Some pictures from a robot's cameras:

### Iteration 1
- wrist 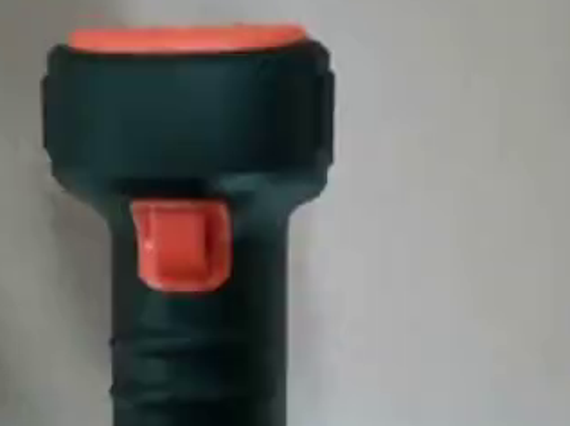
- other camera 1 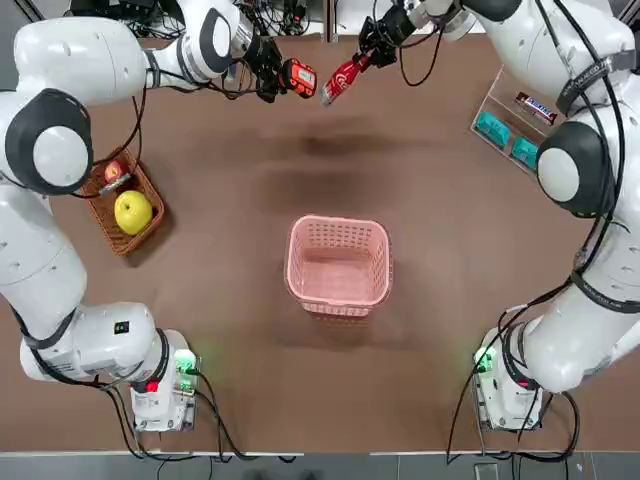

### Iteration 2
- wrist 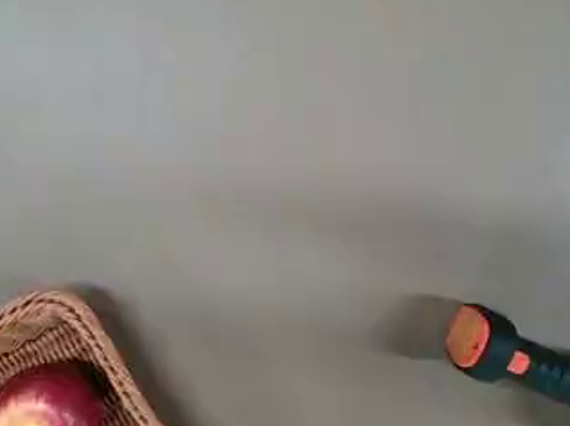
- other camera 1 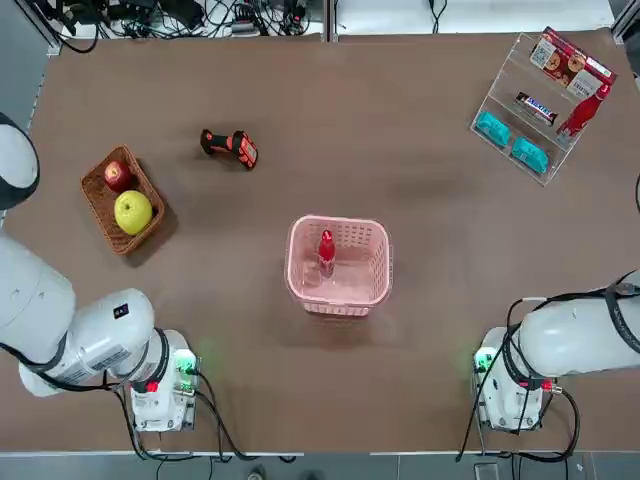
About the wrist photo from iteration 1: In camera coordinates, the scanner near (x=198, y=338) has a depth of 116 mm.
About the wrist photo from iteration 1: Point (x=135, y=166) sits 108 mm from the camera.
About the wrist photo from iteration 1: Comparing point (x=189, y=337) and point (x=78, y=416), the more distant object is point (x=78, y=416).
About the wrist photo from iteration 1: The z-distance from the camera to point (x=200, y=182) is 108 mm.
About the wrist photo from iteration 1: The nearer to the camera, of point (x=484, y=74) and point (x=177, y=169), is point (x=177, y=169).
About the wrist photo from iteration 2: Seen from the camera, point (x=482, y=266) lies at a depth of 547 mm.
